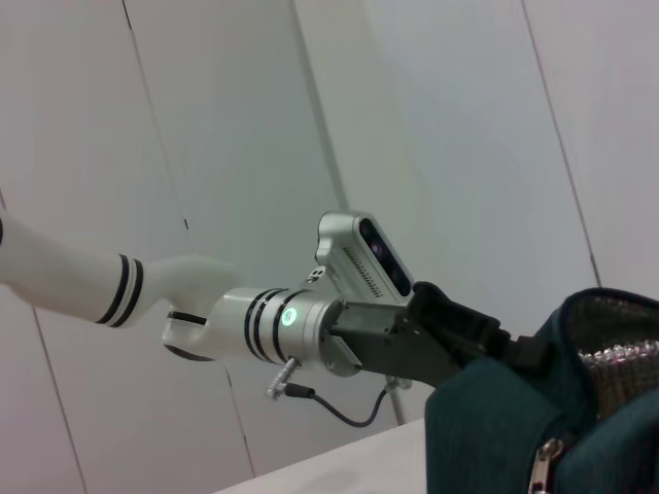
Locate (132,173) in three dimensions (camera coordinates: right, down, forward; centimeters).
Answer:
(-46.2, -17.2, 141.8)

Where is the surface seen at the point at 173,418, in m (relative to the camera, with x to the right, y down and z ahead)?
(-0.381, 0.395, 1.466)

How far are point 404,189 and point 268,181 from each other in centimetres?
44.2

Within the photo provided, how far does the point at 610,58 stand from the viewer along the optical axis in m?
0.59

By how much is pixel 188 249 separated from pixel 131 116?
1.065 feet

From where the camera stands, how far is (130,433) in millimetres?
1458

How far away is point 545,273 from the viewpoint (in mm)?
780

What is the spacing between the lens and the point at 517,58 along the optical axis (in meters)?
0.72

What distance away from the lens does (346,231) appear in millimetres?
414

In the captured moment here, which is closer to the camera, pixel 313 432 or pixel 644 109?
pixel 644 109

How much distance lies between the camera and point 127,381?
1443 millimetres

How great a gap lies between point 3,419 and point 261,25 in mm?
1063

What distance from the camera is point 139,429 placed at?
4.790 ft

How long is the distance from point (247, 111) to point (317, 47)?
0.22 metres

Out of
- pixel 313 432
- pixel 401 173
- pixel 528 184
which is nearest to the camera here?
pixel 528 184

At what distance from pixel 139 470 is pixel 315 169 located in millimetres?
819

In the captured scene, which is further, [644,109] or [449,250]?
[449,250]

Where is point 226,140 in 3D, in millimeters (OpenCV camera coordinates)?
(-255, -252, 1441)

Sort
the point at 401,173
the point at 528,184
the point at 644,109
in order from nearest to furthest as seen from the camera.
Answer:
the point at 644,109 → the point at 528,184 → the point at 401,173

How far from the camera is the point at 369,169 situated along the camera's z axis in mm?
1251

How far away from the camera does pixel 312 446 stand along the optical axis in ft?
4.95

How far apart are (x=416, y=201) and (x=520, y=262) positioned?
29.2cm

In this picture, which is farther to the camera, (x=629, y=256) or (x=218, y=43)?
(x=218, y=43)
